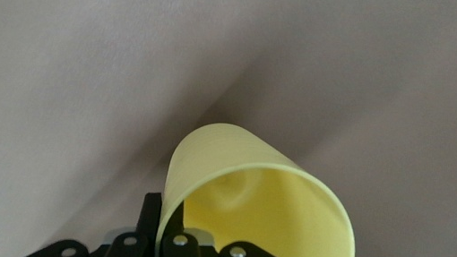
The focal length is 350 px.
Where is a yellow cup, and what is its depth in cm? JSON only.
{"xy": [243, 191], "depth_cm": 21.4}
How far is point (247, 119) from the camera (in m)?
0.210
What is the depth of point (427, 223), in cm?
22.4
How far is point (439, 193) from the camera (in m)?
0.219
